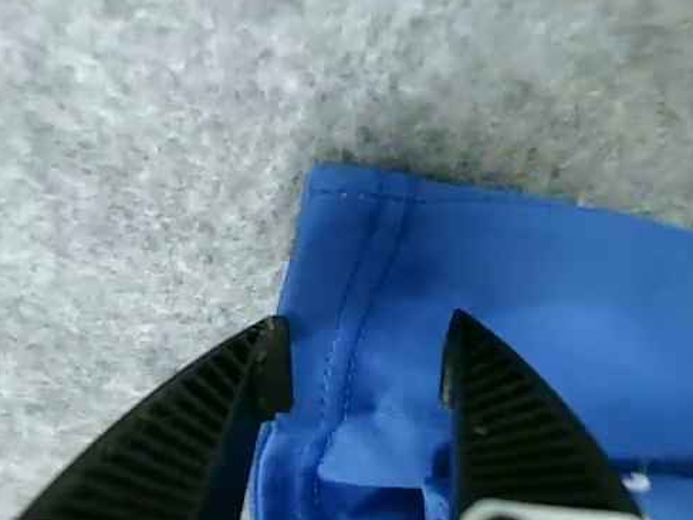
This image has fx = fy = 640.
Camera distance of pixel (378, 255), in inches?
~4.8in
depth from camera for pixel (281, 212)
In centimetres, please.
~12.0cm
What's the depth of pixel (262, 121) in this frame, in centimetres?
~11.0cm
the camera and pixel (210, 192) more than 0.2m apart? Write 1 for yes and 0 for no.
0
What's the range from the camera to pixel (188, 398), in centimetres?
~10.2cm
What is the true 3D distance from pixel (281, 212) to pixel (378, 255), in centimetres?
~2.0cm
